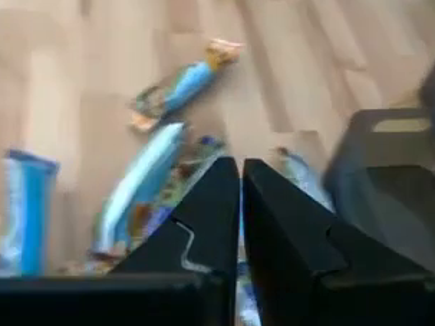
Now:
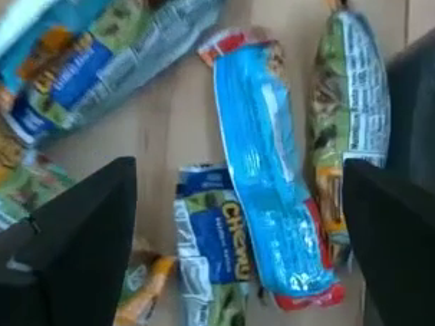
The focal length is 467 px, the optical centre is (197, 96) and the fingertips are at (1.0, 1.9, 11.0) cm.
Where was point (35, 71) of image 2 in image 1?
[133, 229]
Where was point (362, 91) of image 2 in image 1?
[312, 194]
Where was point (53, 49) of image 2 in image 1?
[137, 215]
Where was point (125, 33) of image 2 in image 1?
[175, 196]
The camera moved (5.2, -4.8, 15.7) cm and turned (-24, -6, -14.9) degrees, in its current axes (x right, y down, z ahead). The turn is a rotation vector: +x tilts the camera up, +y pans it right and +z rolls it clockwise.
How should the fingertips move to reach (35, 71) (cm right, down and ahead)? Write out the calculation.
In image 1: (133, 229)
Lens distortion: small
With the camera's turn undone = (133, 229) rotated by (24, 6, 14.9) degrees = (178, 17)
Shift in x = 178 - 35 = 143 px
Pixels from centre = 178 - 197 = -19 px
Depth = (focal length · move right - pixels from centre · move ahead) / shift = (467 · 5.2 - (-19) · 15.7) / 143 = (2428.4 - (-298.3)) / 143 = 2726.7 / 143 = 19.1 cm
Right of the camera = (x - centre x) · depth / focal length = (35 - 197) · 19.1 / 467 = -6.6 cm
Down from the camera = (y - centre y) · depth / focal length = (71 - 96) · 19.1 / 467 = -1.0 cm
Offset = (right, down, depth) - fingertips = (-6.6, -1.0, 19.1) - (1.0, 1.9, 11.0) = (-7.6, -2.9, 8.1) cm
Between the fingers? no
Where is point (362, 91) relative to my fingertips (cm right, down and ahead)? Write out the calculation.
In image 1: (312, 194)
Lens distortion: small
With the camera's turn undone = (312, 194) rotated by (24, 6, 14.9) degrees = (360, 31)
Shift in y = 31 - 91 = -60 px
Pixels from centre = 31 - 96 = -65 px
Depth = (focal length · move down - pixels from centre · move ahead) / shift = (467 · (-4.8) - (-65) · 15.7) / (-60) = (-2241.6 - (-1020.5)) / (-60) = -1221.1 / (-60) = 20.4 cm
Right of the camera = (x - centre x) · depth / focal length = (362 - 197) · 20.4 / 467 = 7.2 cm
Down from the camera = (y - centre y) · depth / focal length = (91 - 96) · 20.4 / 467 = -0.2 cm
Offset = (right, down, depth) - fingertips = (7.2, -0.2, 20.4) - (1.0, 1.9, 11.0) = (6.2, -2.1, 9.4) cm
Between the fingers? no
